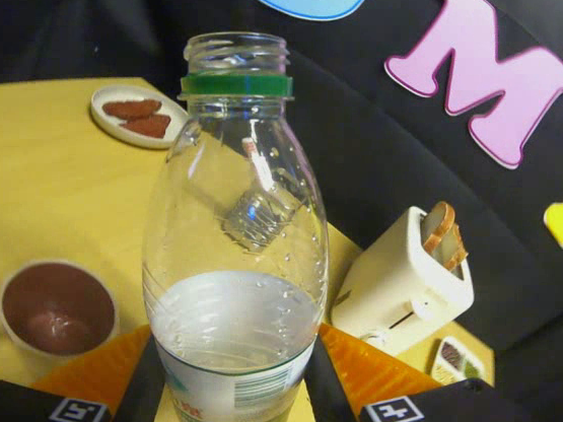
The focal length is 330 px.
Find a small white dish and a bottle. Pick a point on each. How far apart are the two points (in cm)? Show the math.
Small white dish: pixel (115, 91), depth: about 66.0 cm
Bottle: pixel (236, 231), depth: about 8.7 cm
Gap in the image plane: about 37.8 cm
Depth gap = 66.0 - 8.7 = 57.3 cm
Straight-line distance = sqrt(gap in the image plane^2 + depth gap^2) = sqrt(37.8^2 + 57.3^2) = 68.6 cm
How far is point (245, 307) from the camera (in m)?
0.089
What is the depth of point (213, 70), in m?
0.085
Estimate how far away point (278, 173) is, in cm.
8.8
